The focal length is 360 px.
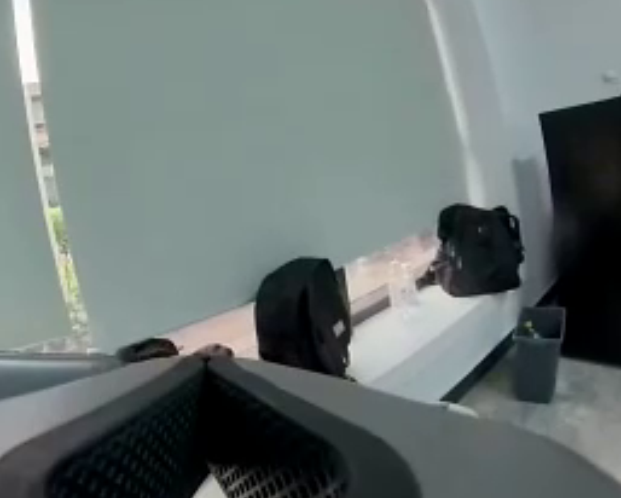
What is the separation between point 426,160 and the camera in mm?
1560

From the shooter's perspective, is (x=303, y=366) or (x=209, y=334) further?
(x=209, y=334)

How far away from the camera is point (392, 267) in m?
1.480

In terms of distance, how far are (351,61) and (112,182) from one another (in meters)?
0.958

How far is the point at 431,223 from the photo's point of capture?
1607mm

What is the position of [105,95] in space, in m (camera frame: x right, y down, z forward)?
(-0.501, -0.375, 0.754)

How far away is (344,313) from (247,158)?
548 mm

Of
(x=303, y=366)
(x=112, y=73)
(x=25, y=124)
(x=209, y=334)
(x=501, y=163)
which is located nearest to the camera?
(x=25, y=124)

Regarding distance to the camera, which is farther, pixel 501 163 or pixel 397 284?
pixel 501 163

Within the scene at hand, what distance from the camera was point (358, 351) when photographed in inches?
50.60

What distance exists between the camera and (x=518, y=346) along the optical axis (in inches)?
53.80

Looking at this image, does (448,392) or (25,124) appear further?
(448,392)

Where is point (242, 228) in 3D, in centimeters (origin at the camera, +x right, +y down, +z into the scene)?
(-19.1, -5.6, 104.0)

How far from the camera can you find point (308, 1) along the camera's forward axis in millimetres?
1118

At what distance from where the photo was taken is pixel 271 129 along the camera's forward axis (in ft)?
3.506

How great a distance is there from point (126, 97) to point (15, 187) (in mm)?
361

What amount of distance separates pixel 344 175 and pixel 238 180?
0.414m

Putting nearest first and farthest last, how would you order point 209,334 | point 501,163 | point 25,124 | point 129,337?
point 25,124
point 129,337
point 209,334
point 501,163

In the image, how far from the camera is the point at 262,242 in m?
1.084

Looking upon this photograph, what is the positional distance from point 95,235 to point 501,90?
1.760 metres

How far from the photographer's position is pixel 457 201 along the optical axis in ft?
5.694

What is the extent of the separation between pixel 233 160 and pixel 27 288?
64.1cm

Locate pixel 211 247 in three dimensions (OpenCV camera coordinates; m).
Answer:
(-0.268, 0.001, 0.984)
